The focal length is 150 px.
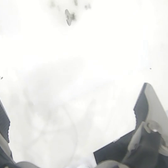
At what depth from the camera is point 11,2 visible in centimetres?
16.7

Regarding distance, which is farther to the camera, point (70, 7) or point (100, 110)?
point (100, 110)

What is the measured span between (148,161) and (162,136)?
24 mm

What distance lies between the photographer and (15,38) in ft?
0.586

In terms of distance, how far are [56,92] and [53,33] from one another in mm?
83

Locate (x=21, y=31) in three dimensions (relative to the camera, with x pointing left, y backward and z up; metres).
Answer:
(0.078, -0.179, 0.067)

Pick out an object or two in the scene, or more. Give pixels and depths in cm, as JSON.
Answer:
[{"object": "small silver key", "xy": [69, 17], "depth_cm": 19.6}]

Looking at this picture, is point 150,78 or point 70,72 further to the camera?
point 150,78

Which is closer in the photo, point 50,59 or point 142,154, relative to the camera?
point 142,154

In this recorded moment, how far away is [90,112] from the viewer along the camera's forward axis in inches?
9.71

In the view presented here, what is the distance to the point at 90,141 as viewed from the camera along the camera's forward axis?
0.261 metres

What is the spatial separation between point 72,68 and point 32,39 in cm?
6.8

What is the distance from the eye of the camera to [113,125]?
27.0 centimetres

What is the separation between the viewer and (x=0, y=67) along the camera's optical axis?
0.593 feet

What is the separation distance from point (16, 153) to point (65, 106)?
101 millimetres

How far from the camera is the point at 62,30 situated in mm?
197

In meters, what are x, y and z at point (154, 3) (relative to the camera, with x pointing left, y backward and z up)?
(-0.115, -0.241, 0.130)

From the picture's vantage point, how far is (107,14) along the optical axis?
214 mm
